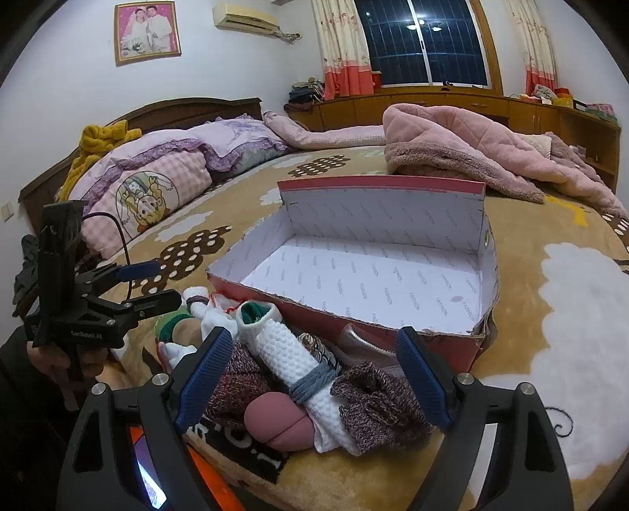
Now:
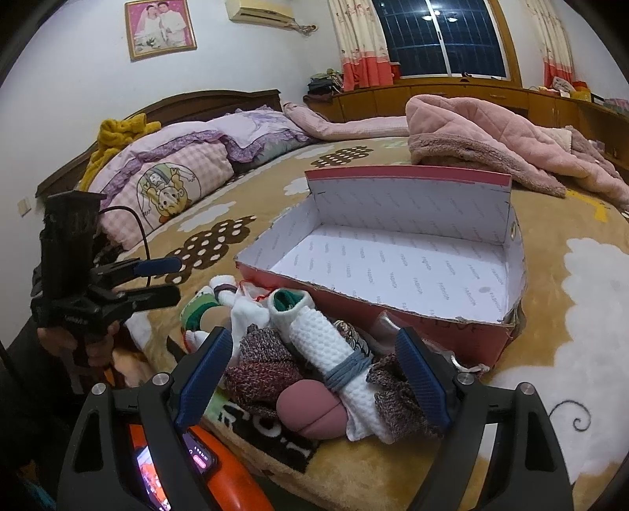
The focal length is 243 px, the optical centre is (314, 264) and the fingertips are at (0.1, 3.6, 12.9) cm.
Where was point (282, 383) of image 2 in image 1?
[249, 396]
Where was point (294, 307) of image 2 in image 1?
[260, 320]
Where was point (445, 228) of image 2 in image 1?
[418, 238]
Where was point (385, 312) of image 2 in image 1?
[349, 325]
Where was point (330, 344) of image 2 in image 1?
[295, 357]
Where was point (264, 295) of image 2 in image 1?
[234, 307]
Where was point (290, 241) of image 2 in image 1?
[262, 253]
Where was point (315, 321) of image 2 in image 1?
[279, 334]
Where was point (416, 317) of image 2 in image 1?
[381, 329]
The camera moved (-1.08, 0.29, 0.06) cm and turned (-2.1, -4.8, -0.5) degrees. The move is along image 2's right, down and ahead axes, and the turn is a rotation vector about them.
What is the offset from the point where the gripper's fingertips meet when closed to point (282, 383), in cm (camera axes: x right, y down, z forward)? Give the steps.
Match in image 1: (249, 396)
Lens distortion: too large to triangulate
Depth: about 14.4 cm
Right of the camera: about -2.1 cm
Down from the camera: about 7.8 cm
Offset = (right, down, depth) - fingertips = (-2.1, 7.8, 14.4) - (0.1, 3.6, 12.9) = (-2.2, 4.2, 1.5) cm
If I closed now, would that point be between the fingertips? no
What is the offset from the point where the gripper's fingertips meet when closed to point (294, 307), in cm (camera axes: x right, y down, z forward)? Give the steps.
Match in image 1: (260, 320)
Lens distortion: too large to triangulate
Depth: about 17.1 cm
Right of the camera = (x - centre x) * depth / focal length = (294 - 314) * 17.1 / 243 = -1.4 cm
Down from the camera = (y - centre y) * depth / focal length = (307 - 264) * 17.1 / 243 = 3.0 cm
Offset = (right, down, depth) - fingertips = (-1.4, 3.0, 17.1) - (0.1, 3.6, 12.9) = (-1.5, -0.6, 4.2) cm
If I closed now, would that point be between the fingertips? no
